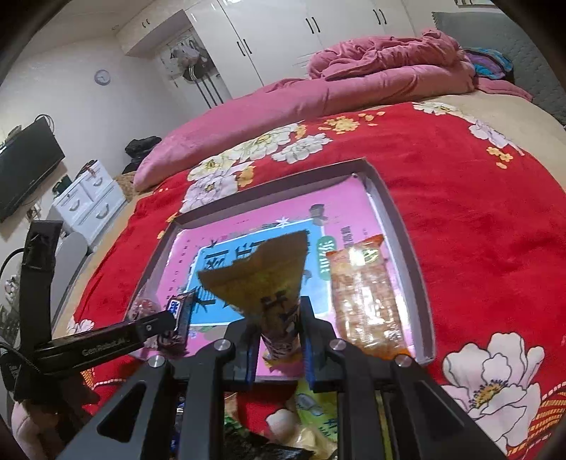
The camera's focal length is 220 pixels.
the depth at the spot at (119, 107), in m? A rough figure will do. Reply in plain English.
The camera sees the spot at (119, 107) at a depth of 1.53 meters.
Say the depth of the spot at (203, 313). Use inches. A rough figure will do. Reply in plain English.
The estimated depth of the spot at (203, 313) from the camera is 8 inches.
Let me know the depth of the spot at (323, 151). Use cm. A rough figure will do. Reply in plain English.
The distance between the lens and the spot at (323, 151) is 30 centimeters.
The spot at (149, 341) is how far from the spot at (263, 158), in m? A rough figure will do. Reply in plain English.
The distance separating the spot at (263, 158) and the spot at (149, 341) is roughly 0.33 meters.
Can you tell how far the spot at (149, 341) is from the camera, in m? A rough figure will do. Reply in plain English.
The spot at (149, 341) is at a depth of 0.18 meters.
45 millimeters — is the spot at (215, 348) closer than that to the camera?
No.
